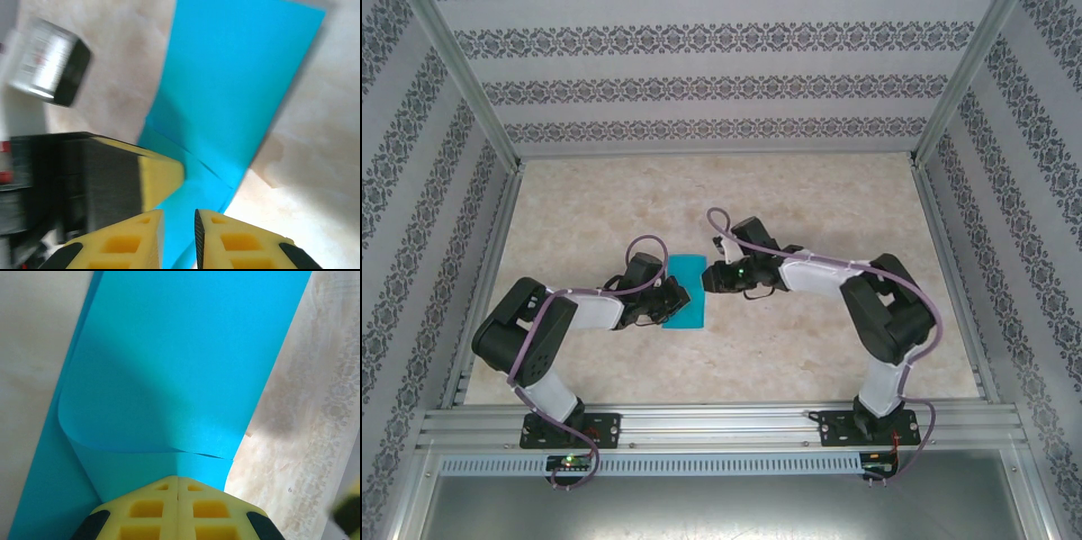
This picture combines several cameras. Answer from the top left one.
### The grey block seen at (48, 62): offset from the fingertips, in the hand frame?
0.074 meters left, then 0.057 meters up, then 0.060 meters forward.

